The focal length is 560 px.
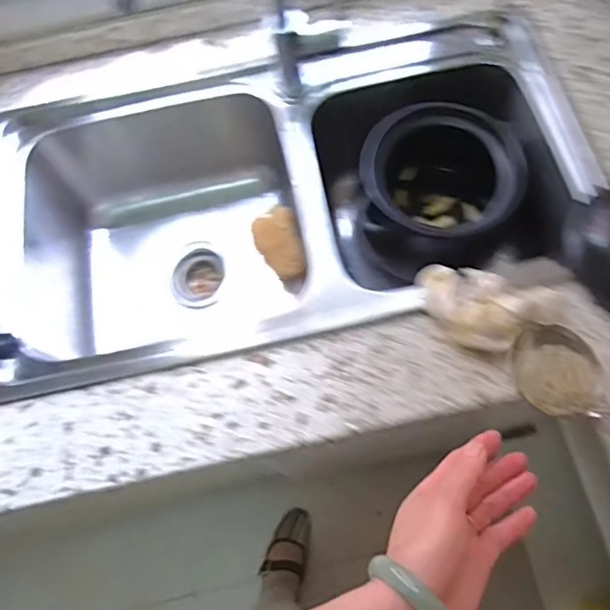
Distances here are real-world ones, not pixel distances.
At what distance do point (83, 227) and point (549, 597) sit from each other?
1077 mm

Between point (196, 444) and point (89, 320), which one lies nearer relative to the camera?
point (196, 444)

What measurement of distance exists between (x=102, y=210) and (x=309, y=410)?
19.52 inches

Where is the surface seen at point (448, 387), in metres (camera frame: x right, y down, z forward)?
(0.149, 0.084, 0.583)

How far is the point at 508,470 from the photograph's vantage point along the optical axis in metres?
0.428

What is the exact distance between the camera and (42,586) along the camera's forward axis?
1.277m

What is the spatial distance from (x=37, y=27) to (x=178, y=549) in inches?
43.49

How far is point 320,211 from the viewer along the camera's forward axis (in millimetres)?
675

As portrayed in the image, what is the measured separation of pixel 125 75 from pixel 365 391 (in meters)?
0.579

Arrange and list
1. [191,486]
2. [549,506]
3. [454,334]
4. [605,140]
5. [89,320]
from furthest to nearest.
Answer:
[191,486], [549,506], [89,320], [605,140], [454,334]

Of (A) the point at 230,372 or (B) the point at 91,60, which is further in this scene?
(B) the point at 91,60

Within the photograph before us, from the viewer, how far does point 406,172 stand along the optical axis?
33.94 inches

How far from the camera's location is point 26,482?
58.4 centimetres

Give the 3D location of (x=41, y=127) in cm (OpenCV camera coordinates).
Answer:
(-36.0, -24.3, 74.9)

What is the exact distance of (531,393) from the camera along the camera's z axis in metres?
0.394

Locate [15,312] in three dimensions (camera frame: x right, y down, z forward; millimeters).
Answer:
(-359, 8, 695)

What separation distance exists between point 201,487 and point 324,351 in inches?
34.27

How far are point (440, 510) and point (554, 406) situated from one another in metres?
0.115

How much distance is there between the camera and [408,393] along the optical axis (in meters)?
0.580

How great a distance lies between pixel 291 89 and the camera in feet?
2.383

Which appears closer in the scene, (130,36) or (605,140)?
(605,140)

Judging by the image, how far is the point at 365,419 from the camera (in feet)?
1.901

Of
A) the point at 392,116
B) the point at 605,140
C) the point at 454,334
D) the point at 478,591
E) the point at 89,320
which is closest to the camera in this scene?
the point at 478,591
